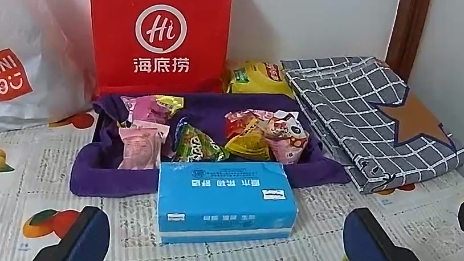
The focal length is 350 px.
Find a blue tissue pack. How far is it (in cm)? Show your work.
Pixel: (205, 202)
Opposite edges: (157, 203), (295, 201)
Size in the image = √((295 - 157)² + (203 - 201)²) = 138 px
True size ≈ 15.2 cm
Depth = focal length · true size / size in the image = 350 · 15.2 / 138 = 38.6 cm
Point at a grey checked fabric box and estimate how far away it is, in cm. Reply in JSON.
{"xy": [341, 94], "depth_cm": 66.8}
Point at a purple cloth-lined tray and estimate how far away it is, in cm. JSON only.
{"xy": [94, 174], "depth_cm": 42.3}
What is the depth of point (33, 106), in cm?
52.0
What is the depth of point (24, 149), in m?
0.492
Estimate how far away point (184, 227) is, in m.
0.368
